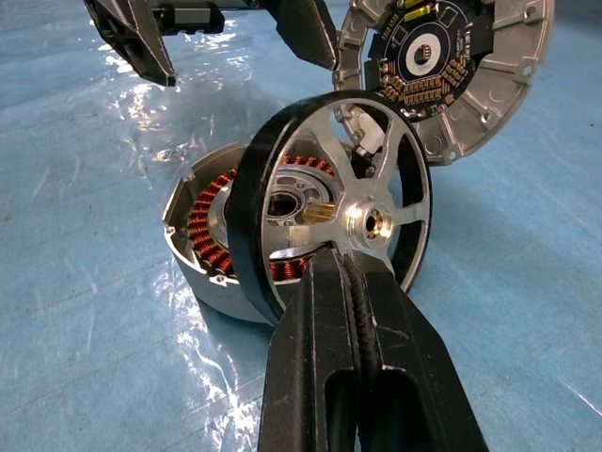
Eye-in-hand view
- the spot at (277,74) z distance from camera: 32.1 centimetres
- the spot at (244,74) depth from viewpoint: 32.5 centimetres
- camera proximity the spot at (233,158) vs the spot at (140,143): The spot at (233,158)
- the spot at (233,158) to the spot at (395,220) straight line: 7.9 centimetres
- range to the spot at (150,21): 13.1 centimetres
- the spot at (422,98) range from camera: 14.7 centimetres
